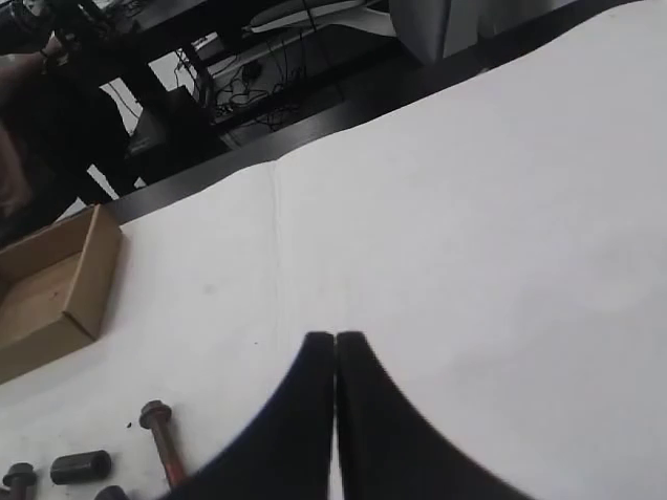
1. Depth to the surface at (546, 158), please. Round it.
It's 38 cm away.
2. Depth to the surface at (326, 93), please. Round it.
It's 216 cm away.
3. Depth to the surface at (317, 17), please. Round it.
It's 111 cm away.
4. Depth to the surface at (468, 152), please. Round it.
It's 42 cm away.
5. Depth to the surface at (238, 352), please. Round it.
It's 37 cm away.
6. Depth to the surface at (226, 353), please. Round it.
It's 37 cm away.
